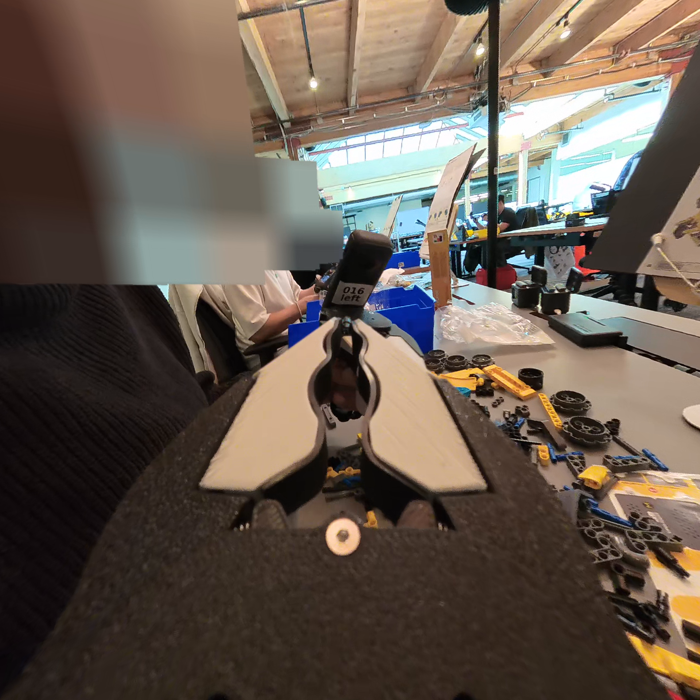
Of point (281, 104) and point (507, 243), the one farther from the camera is point (281, 104).
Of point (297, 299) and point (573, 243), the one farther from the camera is point (573, 243).
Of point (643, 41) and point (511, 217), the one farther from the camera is point (643, 41).
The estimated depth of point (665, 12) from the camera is 4.32 m.
